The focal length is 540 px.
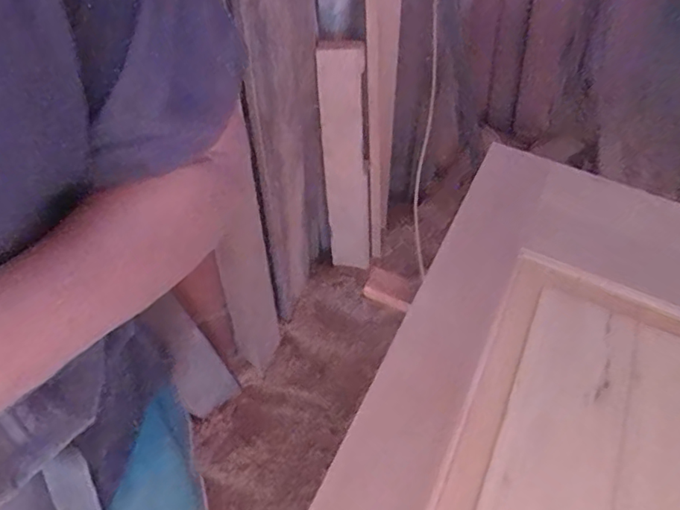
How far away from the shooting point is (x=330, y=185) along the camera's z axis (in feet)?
4.484

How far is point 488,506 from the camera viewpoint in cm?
50.8

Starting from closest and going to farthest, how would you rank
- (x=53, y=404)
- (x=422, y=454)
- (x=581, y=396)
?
(x=53, y=404) < (x=422, y=454) < (x=581, y=396)

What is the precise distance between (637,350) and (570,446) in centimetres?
14.2

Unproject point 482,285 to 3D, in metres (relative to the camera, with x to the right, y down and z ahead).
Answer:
(0.185, 0.039, 0.709)

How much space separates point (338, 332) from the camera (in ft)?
4.856

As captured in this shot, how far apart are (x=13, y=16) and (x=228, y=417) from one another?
3.735ft

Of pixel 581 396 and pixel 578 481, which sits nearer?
pixel 578 481

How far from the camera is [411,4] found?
4.498 ft

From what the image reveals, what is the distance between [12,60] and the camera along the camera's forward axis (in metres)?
0.189

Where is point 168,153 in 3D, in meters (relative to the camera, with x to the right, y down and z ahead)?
(-0.090, -0.054, 0.288)

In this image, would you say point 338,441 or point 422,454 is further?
point 338,441

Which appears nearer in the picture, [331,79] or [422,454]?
[422,454]

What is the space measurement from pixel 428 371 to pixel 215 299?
2.219 ft

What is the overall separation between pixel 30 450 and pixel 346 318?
1223 millimetres

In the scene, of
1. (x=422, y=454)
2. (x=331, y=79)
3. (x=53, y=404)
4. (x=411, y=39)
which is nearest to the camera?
(x=53, y=404)

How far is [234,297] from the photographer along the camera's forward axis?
47.12 inches

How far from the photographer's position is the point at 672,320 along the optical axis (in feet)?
2.002

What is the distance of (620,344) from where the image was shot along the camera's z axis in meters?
0.616

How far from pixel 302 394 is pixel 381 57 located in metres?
0.802

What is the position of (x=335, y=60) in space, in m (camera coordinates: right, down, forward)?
(-0.010, -0.415, 1.163)

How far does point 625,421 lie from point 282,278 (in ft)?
2.854

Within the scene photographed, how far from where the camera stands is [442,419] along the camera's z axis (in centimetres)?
55.6
